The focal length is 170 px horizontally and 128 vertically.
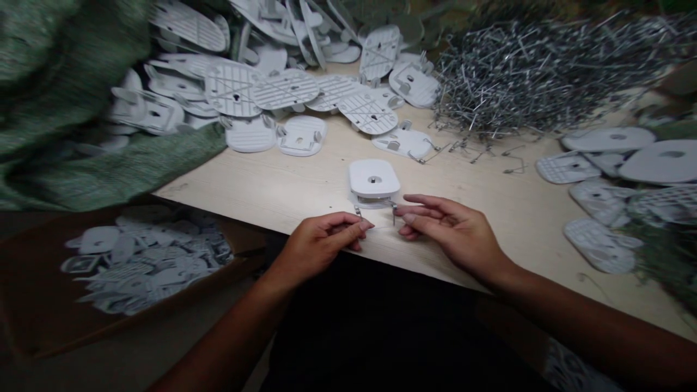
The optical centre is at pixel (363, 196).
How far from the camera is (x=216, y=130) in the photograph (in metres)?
0.32

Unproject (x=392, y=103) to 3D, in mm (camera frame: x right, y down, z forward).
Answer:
(63, -264, 369)

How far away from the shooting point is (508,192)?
340 mm

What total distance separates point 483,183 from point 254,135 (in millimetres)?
469

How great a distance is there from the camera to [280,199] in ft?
1.00

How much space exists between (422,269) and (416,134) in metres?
0.34

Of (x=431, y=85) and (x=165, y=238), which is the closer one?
(x=431, y=85)

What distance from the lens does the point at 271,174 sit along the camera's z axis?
1.049 ft

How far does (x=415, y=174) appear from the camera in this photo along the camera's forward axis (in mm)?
343

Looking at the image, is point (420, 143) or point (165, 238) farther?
point (165, 238)

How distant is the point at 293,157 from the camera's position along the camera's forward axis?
0.33 metres

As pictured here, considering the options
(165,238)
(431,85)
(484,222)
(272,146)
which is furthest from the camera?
(165,238)

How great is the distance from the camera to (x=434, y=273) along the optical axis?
0.908 feet

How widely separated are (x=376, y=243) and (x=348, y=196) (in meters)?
0.12

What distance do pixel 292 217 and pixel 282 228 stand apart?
2.8 cm

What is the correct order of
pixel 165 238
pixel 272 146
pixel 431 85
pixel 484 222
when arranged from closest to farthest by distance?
pixel 484 222 < pixel 272 146 < pixel 431 85 < pixel 165 238

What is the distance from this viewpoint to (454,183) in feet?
1.12

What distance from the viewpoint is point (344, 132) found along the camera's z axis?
0.36 metres

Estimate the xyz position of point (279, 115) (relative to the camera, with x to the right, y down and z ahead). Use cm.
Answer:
(-17.2, -22.2, 35.8)

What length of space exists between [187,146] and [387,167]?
34.6 cm

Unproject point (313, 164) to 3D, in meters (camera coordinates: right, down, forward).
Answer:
(-0.094, -0.081, 0.333)

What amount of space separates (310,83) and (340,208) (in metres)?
0.32

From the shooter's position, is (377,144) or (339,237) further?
(377,144)
